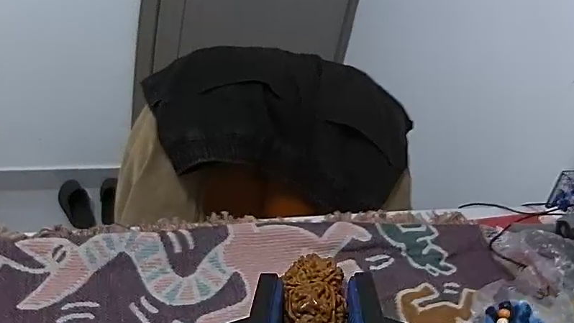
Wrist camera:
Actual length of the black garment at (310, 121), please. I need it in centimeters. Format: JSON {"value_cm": 48.6}
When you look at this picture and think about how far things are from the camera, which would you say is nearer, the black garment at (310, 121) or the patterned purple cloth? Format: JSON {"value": "patterned purple cloth"}
